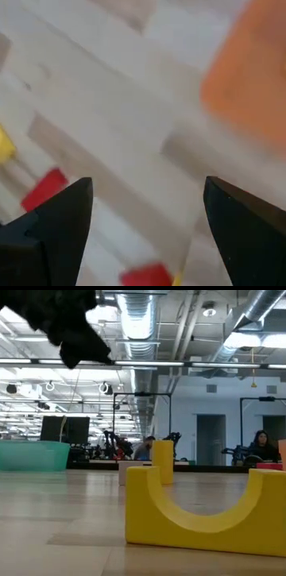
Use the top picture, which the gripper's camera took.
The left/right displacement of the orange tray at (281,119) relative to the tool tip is 121 mm to the right.
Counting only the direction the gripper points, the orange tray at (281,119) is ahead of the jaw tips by 114 mm.
